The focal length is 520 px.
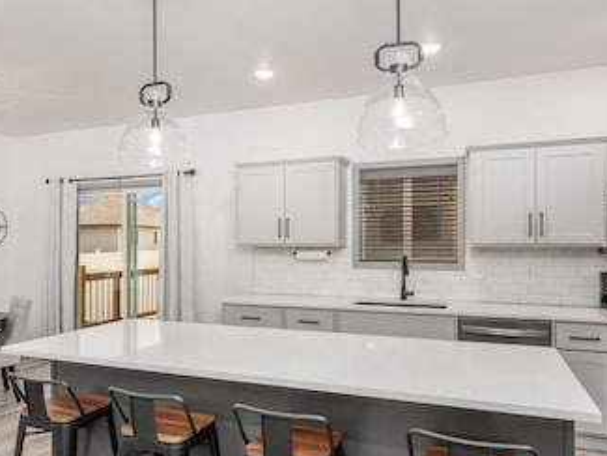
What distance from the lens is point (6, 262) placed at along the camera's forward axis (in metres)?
6.30

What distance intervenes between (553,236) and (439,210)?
985 millimetres

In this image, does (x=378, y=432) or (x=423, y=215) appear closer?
(x=378, y=432)

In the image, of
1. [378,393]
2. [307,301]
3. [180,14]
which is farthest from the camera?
[307,301]

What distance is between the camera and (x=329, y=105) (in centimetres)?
495

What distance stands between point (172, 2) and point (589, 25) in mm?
2549

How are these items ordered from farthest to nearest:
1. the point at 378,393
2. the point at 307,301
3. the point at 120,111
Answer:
1. the point at 120,111
2. the point at 307,301
3. the point at 378,393

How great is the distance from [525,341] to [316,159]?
7.27 ft

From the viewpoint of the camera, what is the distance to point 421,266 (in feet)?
15.1

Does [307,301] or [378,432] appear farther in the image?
[307,301]

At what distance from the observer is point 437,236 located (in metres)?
4.59

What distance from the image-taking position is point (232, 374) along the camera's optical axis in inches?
78.1

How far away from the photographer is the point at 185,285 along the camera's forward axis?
17.1 ft

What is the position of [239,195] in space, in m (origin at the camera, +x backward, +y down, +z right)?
(-4.86, -0.30, -0.60)

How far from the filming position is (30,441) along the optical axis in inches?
144

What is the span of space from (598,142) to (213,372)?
10.6ft

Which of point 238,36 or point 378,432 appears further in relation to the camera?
point 238,36

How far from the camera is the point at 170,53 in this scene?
12.2 ft

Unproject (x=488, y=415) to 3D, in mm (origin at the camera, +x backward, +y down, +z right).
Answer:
(-1947, 706, 690)

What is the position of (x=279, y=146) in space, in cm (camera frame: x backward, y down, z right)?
(-514, -79, -25)

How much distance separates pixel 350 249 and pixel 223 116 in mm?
1918

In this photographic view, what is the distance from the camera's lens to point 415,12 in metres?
3.14

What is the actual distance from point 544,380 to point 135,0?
279 centimetres
